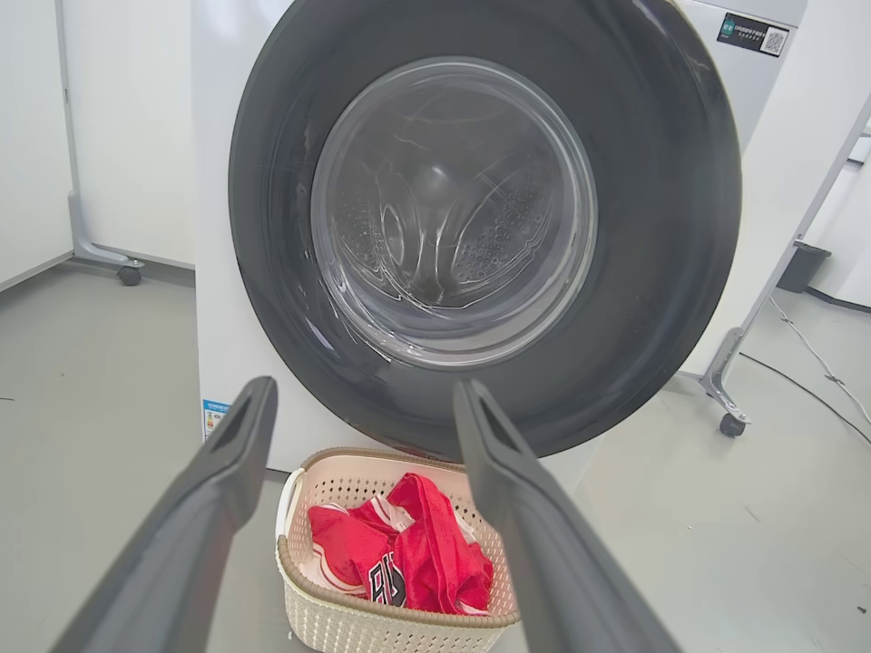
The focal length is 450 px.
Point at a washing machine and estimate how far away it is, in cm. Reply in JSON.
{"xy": [467, 152], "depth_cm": 51.6}
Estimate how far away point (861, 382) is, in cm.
165.7
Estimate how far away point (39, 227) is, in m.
1.053
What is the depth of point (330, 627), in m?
0.444
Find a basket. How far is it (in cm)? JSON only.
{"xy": [350, 624], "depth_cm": 43.0}
